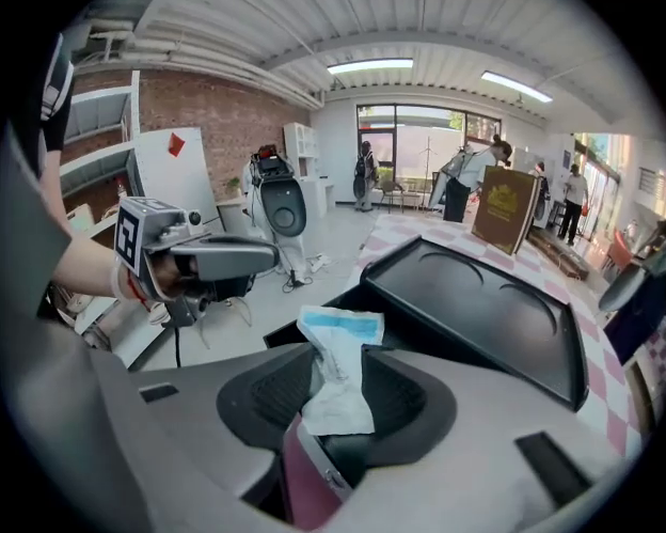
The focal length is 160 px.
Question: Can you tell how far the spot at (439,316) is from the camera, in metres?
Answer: 0.12

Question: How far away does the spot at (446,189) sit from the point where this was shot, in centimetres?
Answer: 145

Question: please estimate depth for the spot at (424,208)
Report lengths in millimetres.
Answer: 3467

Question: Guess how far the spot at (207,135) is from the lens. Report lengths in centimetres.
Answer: 139

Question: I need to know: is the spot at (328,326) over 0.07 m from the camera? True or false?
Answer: true

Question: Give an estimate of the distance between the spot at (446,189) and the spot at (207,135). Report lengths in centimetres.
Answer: 301

